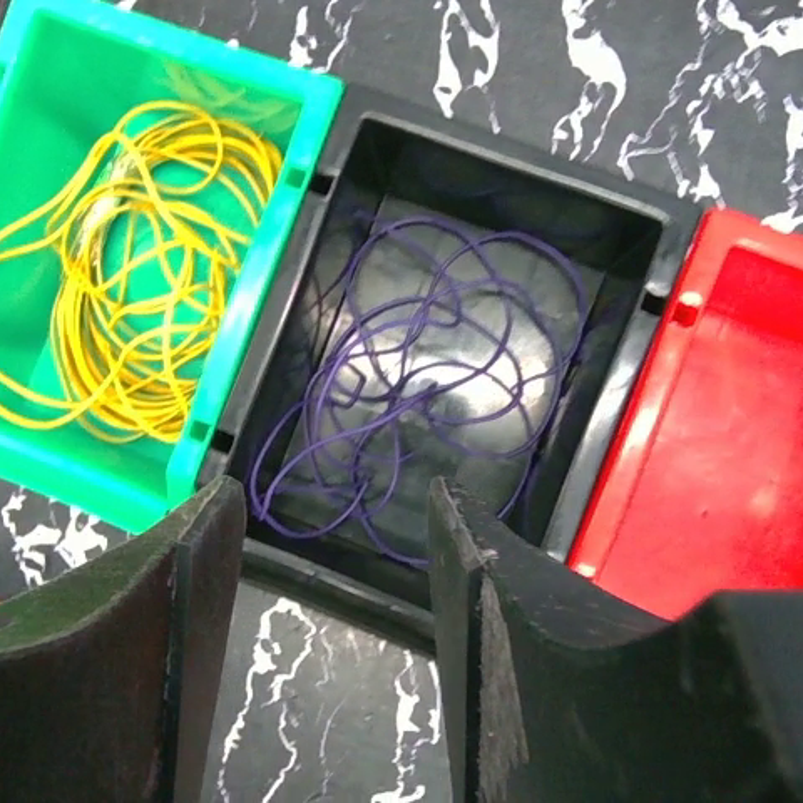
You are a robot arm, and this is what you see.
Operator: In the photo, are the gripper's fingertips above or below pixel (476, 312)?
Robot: Below.
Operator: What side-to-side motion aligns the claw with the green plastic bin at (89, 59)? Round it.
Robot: Left: 4 inches.
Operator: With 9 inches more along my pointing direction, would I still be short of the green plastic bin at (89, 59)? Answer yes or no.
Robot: No.
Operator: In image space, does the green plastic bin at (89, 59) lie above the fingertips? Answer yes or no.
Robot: Yes.
